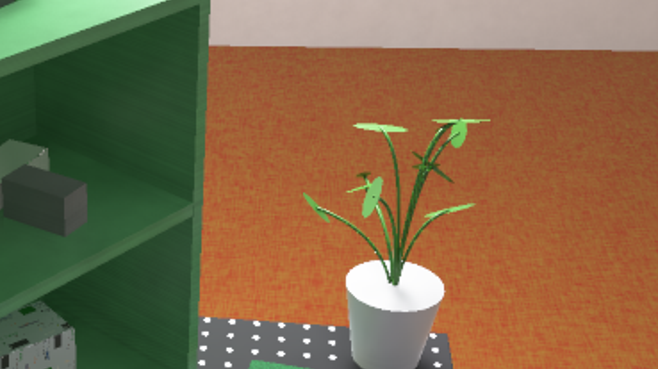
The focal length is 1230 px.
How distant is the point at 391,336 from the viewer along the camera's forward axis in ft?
4.55

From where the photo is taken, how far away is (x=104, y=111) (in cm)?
128.4

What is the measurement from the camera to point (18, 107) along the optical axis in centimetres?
132.8

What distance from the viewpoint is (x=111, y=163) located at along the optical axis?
1305mm

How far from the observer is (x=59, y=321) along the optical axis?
4.282 ft

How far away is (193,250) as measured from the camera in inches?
50.31

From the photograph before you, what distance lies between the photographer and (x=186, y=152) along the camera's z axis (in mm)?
1232

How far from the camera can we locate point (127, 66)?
124.1 cm

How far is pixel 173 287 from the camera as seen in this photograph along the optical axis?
4.307 feet
